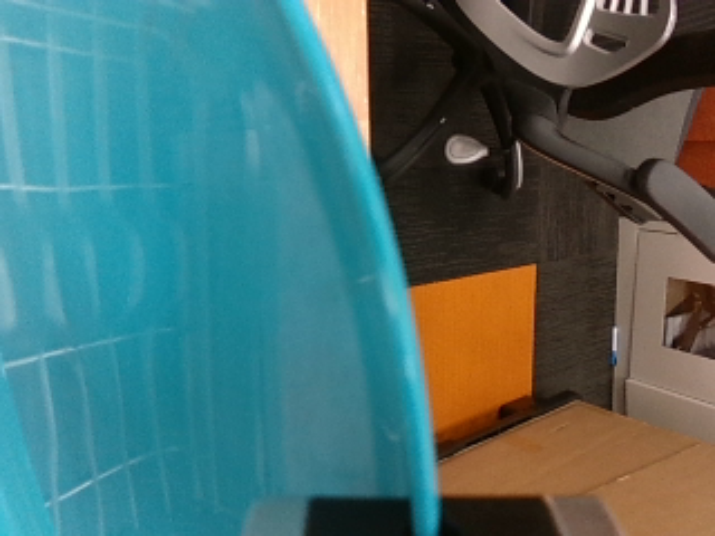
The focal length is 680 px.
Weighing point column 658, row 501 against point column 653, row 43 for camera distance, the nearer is point column 653, row 43.
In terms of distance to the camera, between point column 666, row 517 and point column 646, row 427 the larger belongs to point column 646, row 427.
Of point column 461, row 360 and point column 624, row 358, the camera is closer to point column 461, row 360.
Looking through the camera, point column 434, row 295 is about 1.5 meters away.
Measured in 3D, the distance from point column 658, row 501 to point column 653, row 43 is 0.9 meters.
